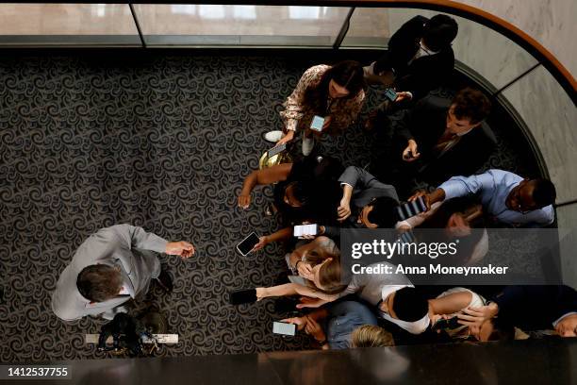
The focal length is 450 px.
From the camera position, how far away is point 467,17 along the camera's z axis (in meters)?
3.31

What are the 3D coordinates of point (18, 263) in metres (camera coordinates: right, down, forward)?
(-2.20, 0.58, 3.64)

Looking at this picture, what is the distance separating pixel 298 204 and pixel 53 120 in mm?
2352

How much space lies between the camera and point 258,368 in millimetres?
1610

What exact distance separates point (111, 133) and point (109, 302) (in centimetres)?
155

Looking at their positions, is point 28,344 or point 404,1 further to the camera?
point 28,344

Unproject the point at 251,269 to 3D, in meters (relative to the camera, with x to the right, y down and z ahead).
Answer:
(-0.32, 0.65, 3.78)

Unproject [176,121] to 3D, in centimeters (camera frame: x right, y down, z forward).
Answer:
(-98, -62, 390)

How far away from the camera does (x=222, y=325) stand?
3.70 m

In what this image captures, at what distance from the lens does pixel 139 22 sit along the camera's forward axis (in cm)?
353

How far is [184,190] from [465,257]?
90.7 inches

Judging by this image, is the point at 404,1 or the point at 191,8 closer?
the point at 404,1

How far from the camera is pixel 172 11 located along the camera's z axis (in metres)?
3.64

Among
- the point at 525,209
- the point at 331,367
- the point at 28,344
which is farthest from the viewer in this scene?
the point at 28,344

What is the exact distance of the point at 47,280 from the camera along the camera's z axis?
362 cm

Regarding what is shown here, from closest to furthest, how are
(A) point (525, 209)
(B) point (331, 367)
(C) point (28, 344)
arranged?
1. (B) point (331, 367)
2. (A) point (525, 209)
3. (C) point (28, 344)

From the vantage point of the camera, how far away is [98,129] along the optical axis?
3.83 metres

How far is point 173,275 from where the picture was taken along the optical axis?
371 centimetres

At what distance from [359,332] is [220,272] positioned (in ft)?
4.71

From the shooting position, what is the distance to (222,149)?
3893 mm

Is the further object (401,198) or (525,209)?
(401,198)

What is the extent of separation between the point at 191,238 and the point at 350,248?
55.0 inches

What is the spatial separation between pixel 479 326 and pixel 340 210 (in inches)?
45.8
